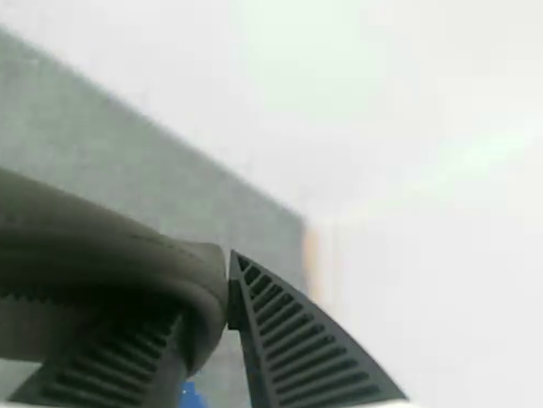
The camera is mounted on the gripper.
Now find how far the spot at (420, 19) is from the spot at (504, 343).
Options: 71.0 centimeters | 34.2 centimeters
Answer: 34.2 centimeters
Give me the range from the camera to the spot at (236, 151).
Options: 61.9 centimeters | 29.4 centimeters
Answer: 61.9 centimeters
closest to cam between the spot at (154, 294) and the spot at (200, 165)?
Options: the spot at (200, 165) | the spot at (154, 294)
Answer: the spot at (154, 294)
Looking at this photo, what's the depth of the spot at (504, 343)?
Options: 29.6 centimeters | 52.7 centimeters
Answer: 52.7 centimeters
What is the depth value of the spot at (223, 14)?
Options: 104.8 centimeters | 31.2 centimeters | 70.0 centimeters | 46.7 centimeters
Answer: 46.7 centimeters
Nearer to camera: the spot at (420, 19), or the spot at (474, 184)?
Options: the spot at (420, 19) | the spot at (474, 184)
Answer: the spot at (420, 19)
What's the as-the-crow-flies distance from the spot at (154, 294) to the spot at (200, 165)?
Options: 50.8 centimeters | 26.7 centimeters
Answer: 50.8 centimeters
